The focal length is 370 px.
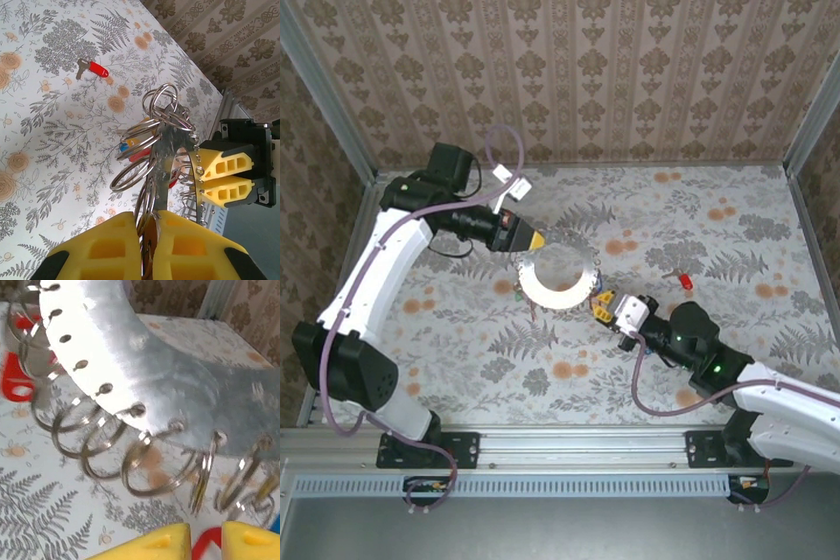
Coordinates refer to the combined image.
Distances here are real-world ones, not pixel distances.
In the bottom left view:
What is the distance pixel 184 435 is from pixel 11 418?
356mm

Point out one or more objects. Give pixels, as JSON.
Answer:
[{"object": "keyring", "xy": [209, 359]}]

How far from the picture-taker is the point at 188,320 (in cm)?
77.9

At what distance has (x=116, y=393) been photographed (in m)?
0.10

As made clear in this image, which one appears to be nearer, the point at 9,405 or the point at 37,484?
the point at 37,484

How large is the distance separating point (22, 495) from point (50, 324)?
0.862 ft

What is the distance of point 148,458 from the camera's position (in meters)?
0.43

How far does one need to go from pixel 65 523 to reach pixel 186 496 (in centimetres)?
12.6

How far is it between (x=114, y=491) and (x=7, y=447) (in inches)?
4.41

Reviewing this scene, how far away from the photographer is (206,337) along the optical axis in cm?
73.7

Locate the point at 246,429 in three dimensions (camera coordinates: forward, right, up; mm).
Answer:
(92, 27, -2)

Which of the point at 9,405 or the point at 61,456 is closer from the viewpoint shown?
the point at 61,456

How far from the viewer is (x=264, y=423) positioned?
92 mm

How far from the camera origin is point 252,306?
80.1 cm

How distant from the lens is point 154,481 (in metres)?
0.40

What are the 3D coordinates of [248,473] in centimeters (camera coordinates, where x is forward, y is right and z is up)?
(9.0, 2.7, -1.3)

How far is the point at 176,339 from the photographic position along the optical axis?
68.8cm

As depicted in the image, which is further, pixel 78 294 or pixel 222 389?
pixel 78 294
